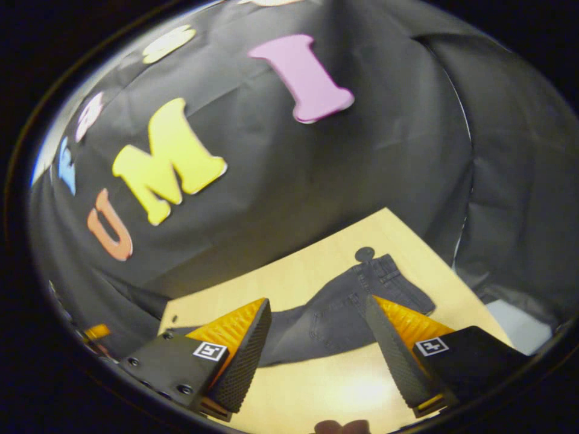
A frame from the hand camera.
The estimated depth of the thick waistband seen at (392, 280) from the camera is 12.6 in.
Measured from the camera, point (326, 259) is 20.3 in away.
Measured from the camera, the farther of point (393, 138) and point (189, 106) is point (393, 138).
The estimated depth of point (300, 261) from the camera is 22.4 in.
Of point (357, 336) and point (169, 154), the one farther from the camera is point (169, 154).
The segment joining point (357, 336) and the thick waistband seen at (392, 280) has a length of 5.6 in.
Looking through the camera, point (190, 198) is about 18.9 in away.
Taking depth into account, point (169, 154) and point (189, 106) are 5.8 in apart.
